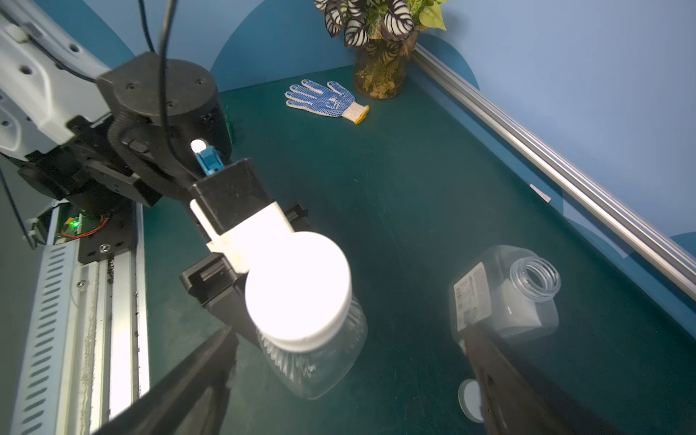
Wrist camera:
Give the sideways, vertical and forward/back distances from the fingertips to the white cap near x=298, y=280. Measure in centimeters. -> 2.3 cm left, 2.8 cm up, 0.3 cm forward
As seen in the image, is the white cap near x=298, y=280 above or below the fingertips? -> above
